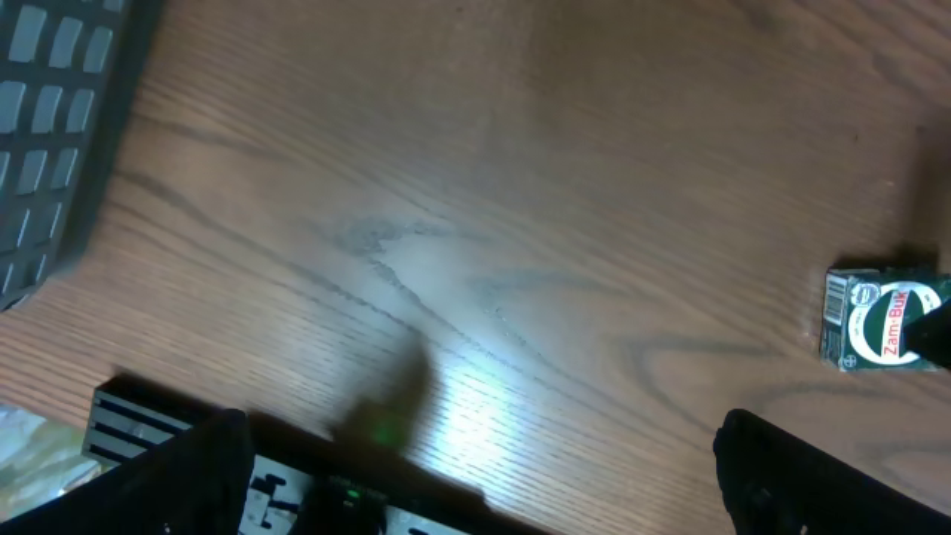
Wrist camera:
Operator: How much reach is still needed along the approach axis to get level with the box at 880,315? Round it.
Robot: approx. 19 centimetres
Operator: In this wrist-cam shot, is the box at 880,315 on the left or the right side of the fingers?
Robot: right
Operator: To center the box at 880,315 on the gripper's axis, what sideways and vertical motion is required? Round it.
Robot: right 25 centimetres and down 9 centimetres
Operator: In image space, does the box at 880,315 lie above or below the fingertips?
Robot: above
